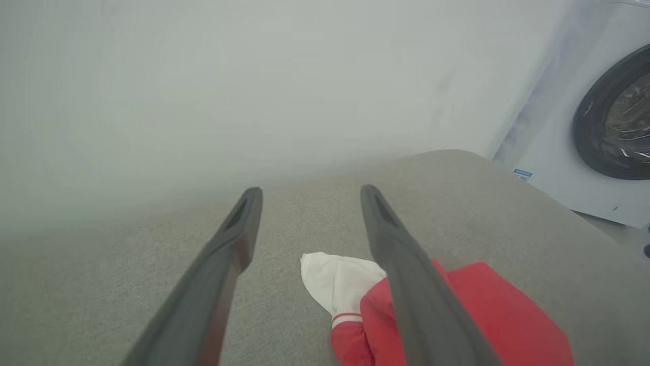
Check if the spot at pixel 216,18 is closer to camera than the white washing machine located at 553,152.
Yes

